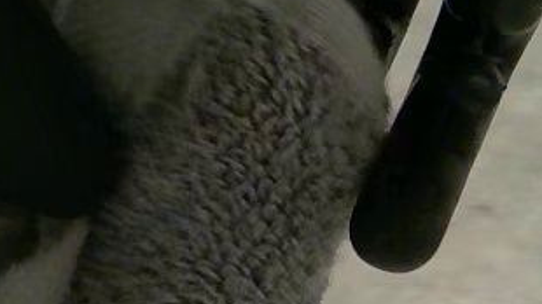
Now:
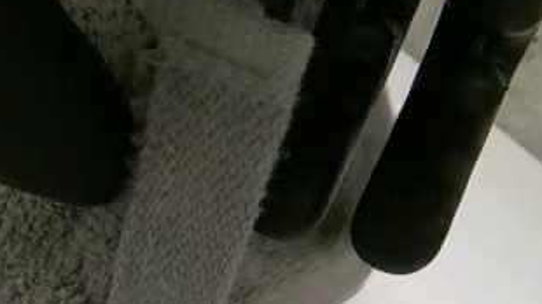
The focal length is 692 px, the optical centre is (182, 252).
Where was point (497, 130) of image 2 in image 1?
out of view
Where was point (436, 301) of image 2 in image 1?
out of view
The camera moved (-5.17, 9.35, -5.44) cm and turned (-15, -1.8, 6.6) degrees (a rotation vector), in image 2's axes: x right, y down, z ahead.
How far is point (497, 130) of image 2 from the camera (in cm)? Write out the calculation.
Same point in image 1: out of view, so can't triangulate
Depth: about 63.6 cm
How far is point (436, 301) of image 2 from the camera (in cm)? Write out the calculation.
Same point in image 1: out of view, so can't triangulate
Depth: about 30.1 cm
